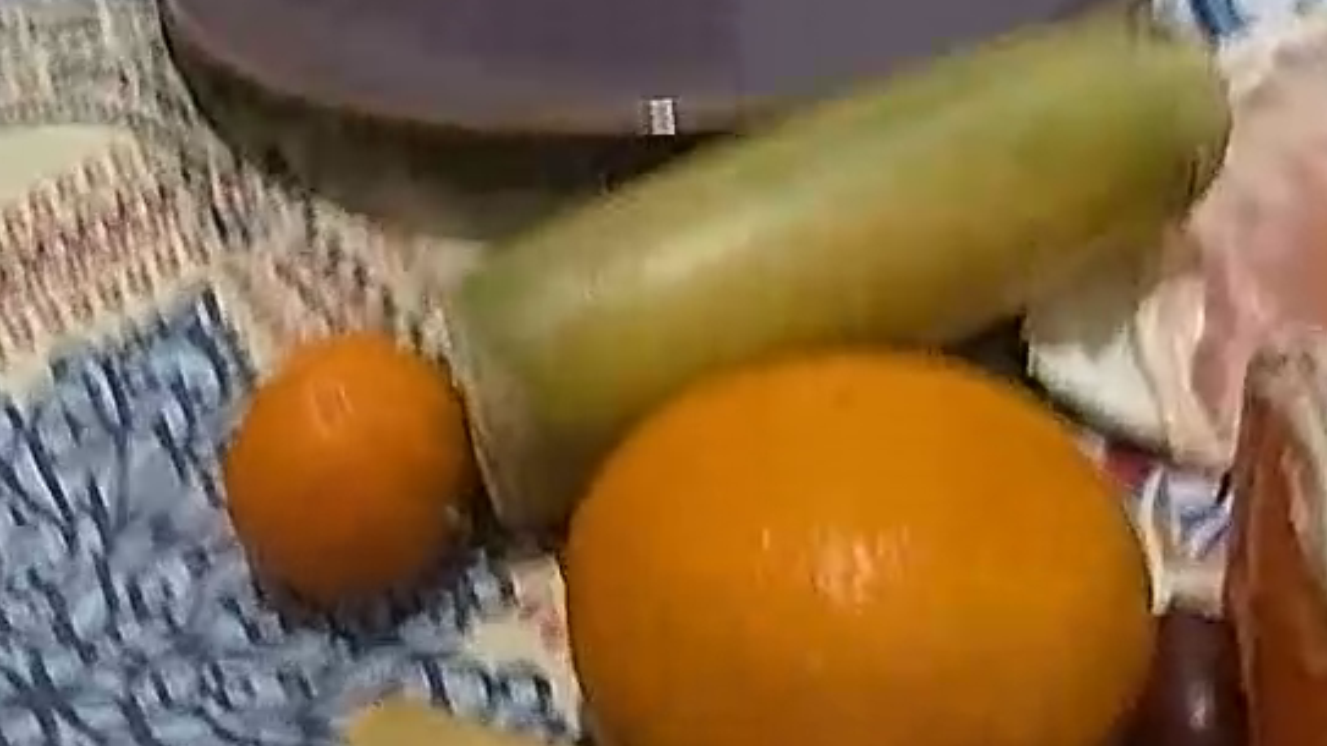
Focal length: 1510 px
Question: From the camera's view, is the claim 'the green banana is not right of the small mandarin at <348, 465>' mistaken?
[1] yes
[2] no
Answer: [1] yes

Question: For someone opposite the camera, to bring the green banana closer to the small mandarin at <348, 465>, should I say move it to your left or right?
[1] right
[2] left
Answer: [1] right

Question: Suppose the photo is turned upside down. Does the green banana end up nearer the bottom than the small mandarin at <348, 465>?
[1] no
[2] yes
Answer: [2] yes

